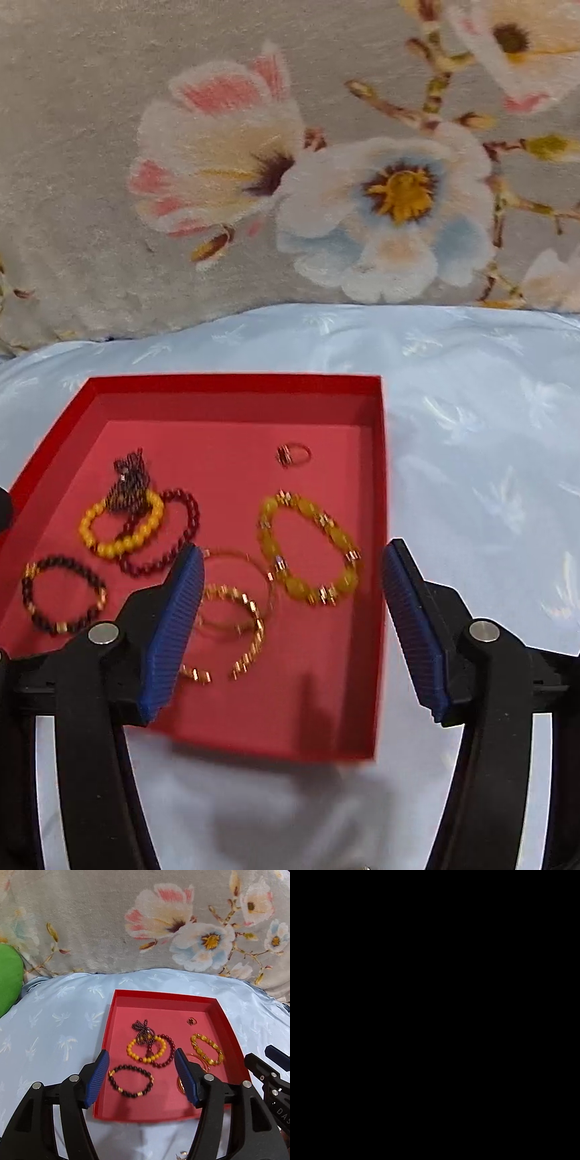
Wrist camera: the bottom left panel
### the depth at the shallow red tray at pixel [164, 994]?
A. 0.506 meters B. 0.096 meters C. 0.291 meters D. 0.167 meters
C

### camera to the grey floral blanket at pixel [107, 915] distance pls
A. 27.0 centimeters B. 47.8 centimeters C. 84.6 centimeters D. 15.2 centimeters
A

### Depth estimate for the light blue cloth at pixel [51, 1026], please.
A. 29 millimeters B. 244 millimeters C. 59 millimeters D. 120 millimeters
B

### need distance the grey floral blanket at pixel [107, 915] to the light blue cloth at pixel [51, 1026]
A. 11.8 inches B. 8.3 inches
A

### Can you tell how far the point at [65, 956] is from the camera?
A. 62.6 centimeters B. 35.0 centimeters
B

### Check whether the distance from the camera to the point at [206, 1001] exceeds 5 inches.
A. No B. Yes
B

